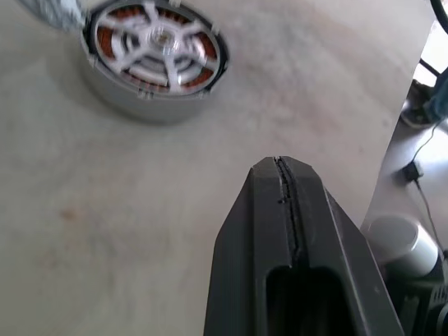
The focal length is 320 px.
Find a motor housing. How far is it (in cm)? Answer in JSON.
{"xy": [154, 52], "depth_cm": 20.7}
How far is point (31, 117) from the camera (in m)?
0.172
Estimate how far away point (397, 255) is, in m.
0.385
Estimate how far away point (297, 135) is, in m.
0.252
